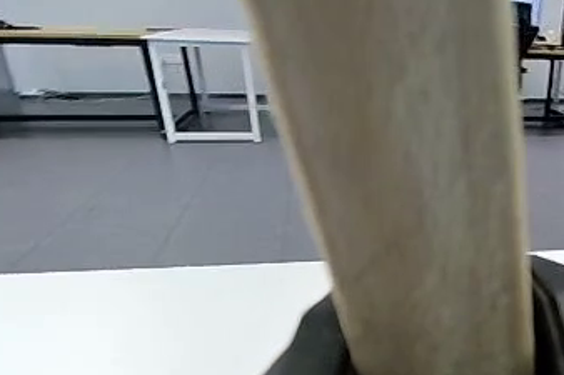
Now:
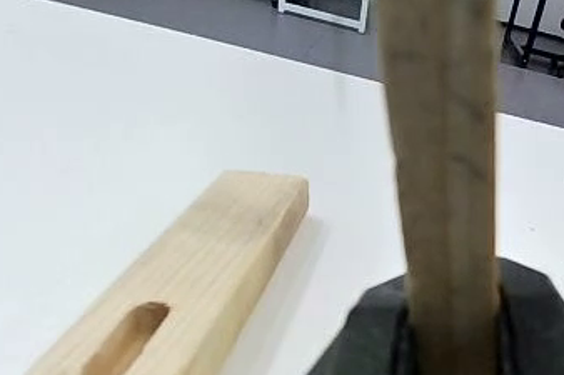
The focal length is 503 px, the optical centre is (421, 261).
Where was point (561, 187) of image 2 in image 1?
hidden
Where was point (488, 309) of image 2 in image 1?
on the gripper
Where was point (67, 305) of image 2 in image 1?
out of view
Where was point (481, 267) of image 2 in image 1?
moved
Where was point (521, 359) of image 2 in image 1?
on the gripper
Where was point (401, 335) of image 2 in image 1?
on the gripper
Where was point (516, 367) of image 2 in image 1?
on the gripper
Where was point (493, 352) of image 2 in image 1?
on the gripper
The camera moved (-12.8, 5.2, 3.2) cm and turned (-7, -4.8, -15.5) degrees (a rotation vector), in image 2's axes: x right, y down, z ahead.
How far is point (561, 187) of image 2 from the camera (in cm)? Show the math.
In image 1: hidden, so can't triangulate
Estimated depth ~ 40.0 cm
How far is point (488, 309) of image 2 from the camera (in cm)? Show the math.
In image 1: it moves with the camera, so can't triangulate
Estimated depth ~ 6.8 cm
